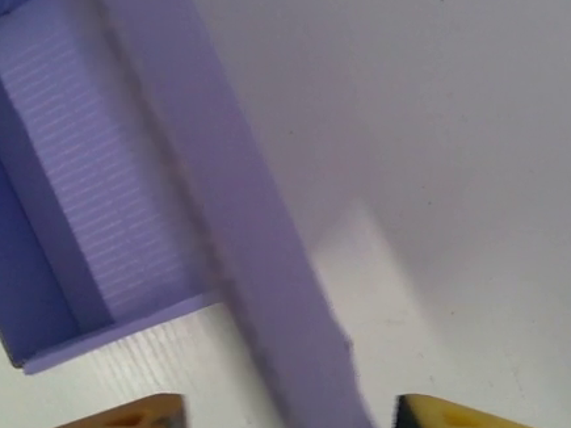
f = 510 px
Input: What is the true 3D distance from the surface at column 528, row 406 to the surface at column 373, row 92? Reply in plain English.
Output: They're about 14.1 cm apart.
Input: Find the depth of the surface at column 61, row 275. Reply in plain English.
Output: The surface at column 61, row 275 sits about 22.8 cm away.
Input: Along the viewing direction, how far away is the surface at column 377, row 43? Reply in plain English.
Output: The surface at column 377, row 43 sits about 19.9 cm away.
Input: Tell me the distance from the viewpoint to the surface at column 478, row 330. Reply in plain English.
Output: It's roughly 20.4 cm from the lens.
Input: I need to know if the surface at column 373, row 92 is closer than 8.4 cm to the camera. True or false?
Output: false
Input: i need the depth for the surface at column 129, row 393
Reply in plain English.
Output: The surface at column 129, row 393 sits about 23.0 cm away.
